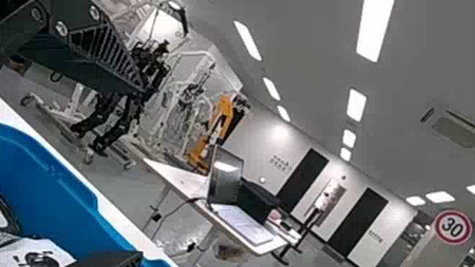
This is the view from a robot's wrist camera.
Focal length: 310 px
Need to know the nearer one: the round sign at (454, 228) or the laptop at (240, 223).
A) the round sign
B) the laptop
B
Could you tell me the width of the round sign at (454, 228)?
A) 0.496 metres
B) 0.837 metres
A
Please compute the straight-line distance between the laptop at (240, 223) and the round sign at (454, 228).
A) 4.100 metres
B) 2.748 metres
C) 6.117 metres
A
